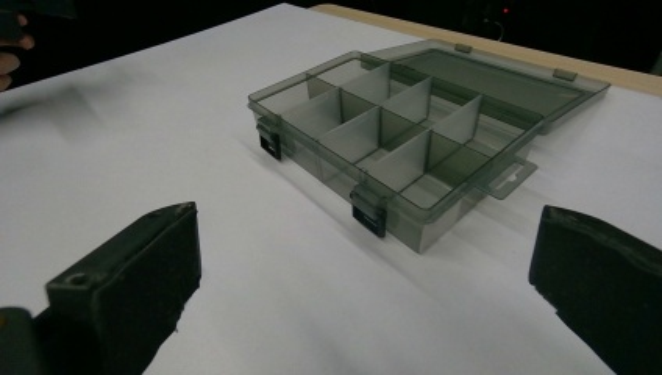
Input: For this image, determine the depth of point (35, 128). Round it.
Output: Estimated at 39 cm.
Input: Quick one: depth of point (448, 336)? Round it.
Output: I'd estimate 17 cm.
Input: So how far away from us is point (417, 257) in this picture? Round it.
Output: The depth is 21 cm.
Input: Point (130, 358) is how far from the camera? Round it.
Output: It's about 6 cm away.
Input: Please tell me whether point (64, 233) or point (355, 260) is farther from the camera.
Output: Looks like point (64, 233).
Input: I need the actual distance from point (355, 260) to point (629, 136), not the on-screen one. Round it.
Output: About 24 cm, straight-line.
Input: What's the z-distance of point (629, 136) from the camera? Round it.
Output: It's 27 cm away.
